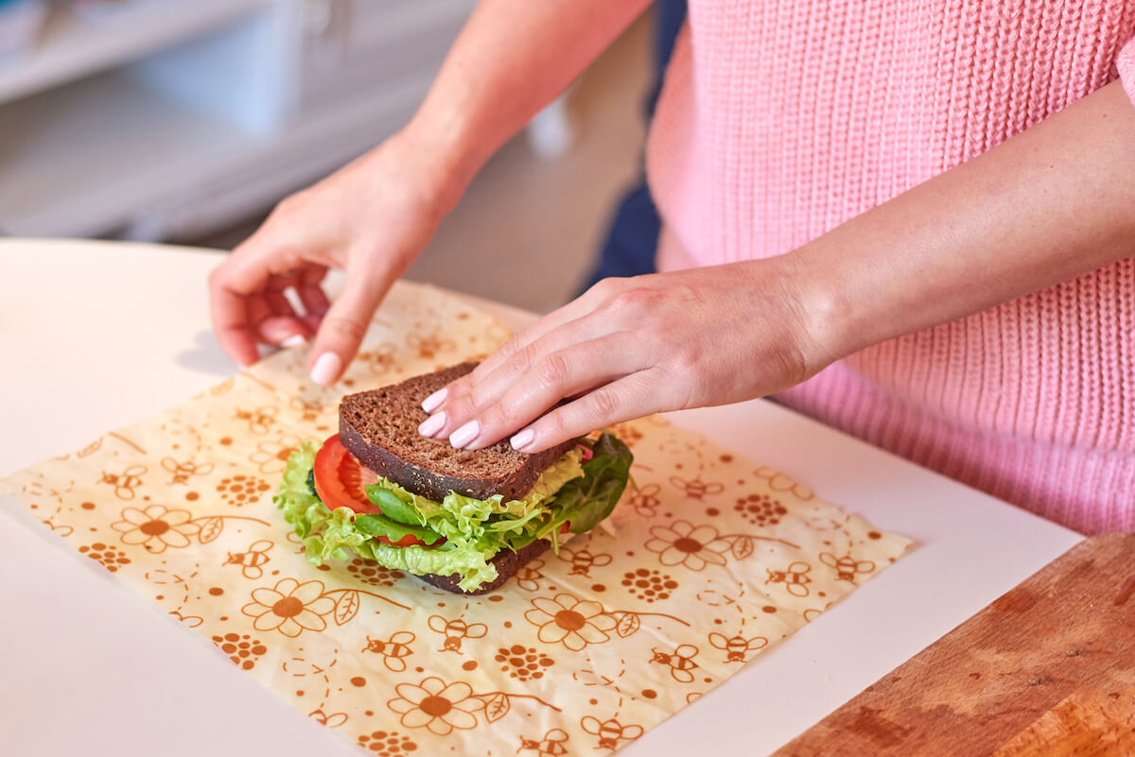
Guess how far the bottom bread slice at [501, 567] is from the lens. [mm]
Approximately 724 mm.
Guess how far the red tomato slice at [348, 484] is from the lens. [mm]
Approximately 748 mm.
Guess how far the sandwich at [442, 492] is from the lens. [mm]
Approximately 723 mm.
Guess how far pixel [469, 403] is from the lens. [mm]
Approximately 747 mm.
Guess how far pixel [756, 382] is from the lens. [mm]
Approximately 728 mm.
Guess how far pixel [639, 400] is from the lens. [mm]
Approximately 719 mm.
